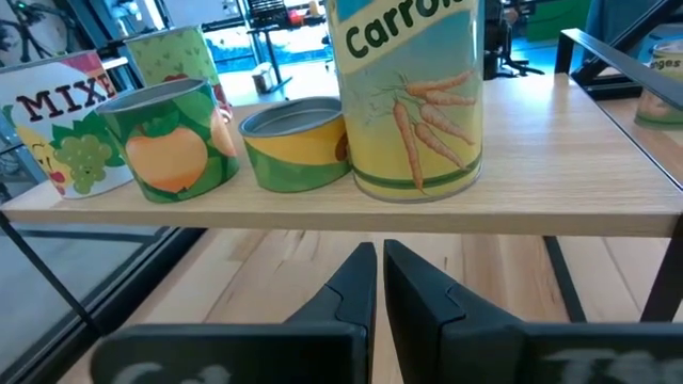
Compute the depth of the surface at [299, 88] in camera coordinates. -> The camera is 343.7 centimetres from the surface at [299, 88].
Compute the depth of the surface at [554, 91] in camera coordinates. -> The camera is 24.1 centimetres from the surface at [554, 91].
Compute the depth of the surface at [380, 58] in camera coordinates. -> The camera is 12.8 centimetres from the surface at [380, 58].
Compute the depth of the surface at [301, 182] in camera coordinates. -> The camera is 17.9 centimetres from the surface at [301, 182].
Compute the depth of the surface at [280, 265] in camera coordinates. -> The camera is 35.1 centimetres from the surface at [280, 265].
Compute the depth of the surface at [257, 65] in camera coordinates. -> The camera is 360.5 centimetres from the surface at [257, 65].
